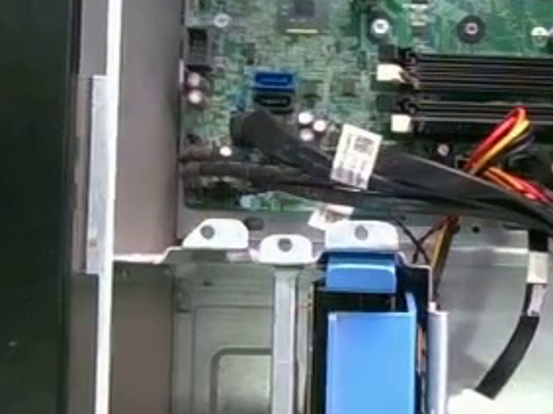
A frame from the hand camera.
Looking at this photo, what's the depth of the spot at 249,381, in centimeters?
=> Maybe 33.9 centimeters.
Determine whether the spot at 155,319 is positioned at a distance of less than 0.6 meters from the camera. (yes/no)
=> Yes.
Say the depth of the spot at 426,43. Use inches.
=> 12.9 inches or so.
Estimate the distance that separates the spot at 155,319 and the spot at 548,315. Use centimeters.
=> About 16.7 centimeters.
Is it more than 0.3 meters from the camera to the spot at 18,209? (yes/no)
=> No.
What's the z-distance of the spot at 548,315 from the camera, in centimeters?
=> I'd estimate 32.9 centimeters.
